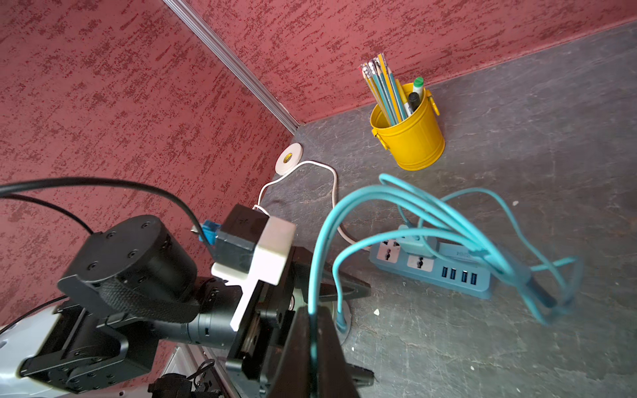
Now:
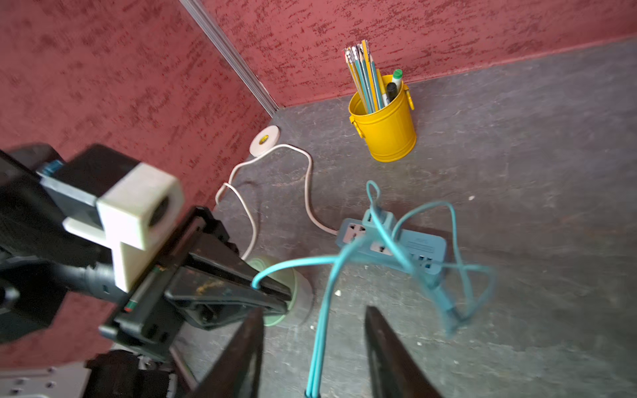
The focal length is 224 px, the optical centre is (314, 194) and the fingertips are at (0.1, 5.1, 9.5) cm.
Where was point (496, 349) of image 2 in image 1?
[566, 376]
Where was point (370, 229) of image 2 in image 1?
[405, 244]
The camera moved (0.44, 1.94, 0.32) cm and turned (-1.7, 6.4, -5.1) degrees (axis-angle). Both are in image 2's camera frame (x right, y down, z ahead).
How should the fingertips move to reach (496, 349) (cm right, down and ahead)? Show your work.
In image 1: (566, 376)
Lens distortion: small
Corrected for the turn = (566, 376) rotated by (1.7, -6.4, 5.1) degrees = (497, 365)
Shift in y = 365 − 349 = 16 px
Pixels from centre = 365 − 194 = 171 px
Depth = (focal length × move down − pixels from centre × move ahead) ÷ shift = (224 × 1.94 − 171 × 0.32) ÷ 16 = (434.56 − 54.72) ÷ 16 = 379.84 ÷ 16 = 23.7 cm
Right of the camera ≈ 19.3 cm
Down from the camera ≈ 15.3 cm
Offset = (right, down, depth) − fingertips = (19.3, 15.3, 23.7) − (0.1, 5.1, 9.5) = (19.2, 10.2, 14.2) cm
Is that point where the fingertips would close? no
